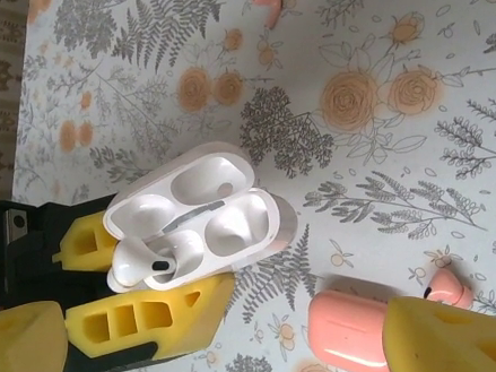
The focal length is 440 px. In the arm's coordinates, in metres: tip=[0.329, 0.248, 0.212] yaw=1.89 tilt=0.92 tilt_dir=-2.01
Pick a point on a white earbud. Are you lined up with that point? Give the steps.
White earbud: pixel (137, 264)
Spot straight below the gripper: (473, 251)
Offset right in the image ≈ -0.065 m
Offset up in the image ≈ 0.006 m (as if seen from straight overhead; perspective puts the point's pixel below the landing spot)
Image right, in the arm's axes = (cos(yaw), sin(yaw)) = (cos(1.89), sin(1.89)) = (-0.314, 0.949)
Image up, in the arm's axes = (-sin(yaw), cos(yaw)) = (-0.949, -0.314)
Move = offset right × image right + offset up × image up = -0.065 × (-0.314, 0.949) + 0.006 × (-0.949, -0.314) = (0.015, -0.064) m
Goal = tip + move = (0.329, 0.248) + (0.015, -0.064) = (0.344, 0.184) m
Distance to move = √(0.015² + (-0.064)²) = 0.066 m
Lined up (within 0.02 m)? 0.066 ≥ 0.02, so no
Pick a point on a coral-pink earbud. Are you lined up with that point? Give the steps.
Coral-pink earbud: pixel (445, 287)
Spot straight below the gripper: (473, 251)
Offset right in the image ≈ -0.011 m
Offset up in the image ≈ -0.018 m
Image right, in the arm's axes = (cos(yaw), sin(yaw)) = (cos(1.89), sin(1.89)) = (-0.314, 0.949)
Image up, in the arm's axes = (-sin(yaw), cos(yaw)) = (-0.949, -0.314)
Move = offset right × image right + offset up × image up = -0.011 × (-0.314, 0.949) + (-0.018) × (-0.949, -0.314) = (0.021, -0.005) m
Goal = tip + move = (0.329, 0.248) + (0.021, -0.005) = (0.350, 0.243) m
Distance to move = √(0.021² + (-0.005)²) = 0.022 m
Lined up (within 0.02 m)? 0.022 ≥ 0.02, so no
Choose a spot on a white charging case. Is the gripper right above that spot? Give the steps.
White charging case: pixel (234, 225)
Spot straight below the gripper: (473, 251)
Offset right in the image ≈ -0.038 m
Offset up in the image ≈ 0.019 m
Image right, in the arm's axes = (cos(yaw), sin(yaw)) = (cos(1.89), sin(1.89)) = (-0.314, 0.949)
Image up, in the arm's axes = (-sin(yaw), cos(yaw)) = (-0.949, -0.314)
Move = offset right × image right + offset up × image up = -0.038 × (-0.314, 0.949) + 0.019 × (-0.949, -0.314) = (-0.006, -0.042) m
Goal = tip + move = (0.329, 0.248) + (-0.006, -0.042) = (0.323, 0.206) m
Distance to move = √((-0.006)² + (-0.042)²) = 0.042 m
Lined up (within 0.02 m)? 0.042 ≥ 0.02, so no
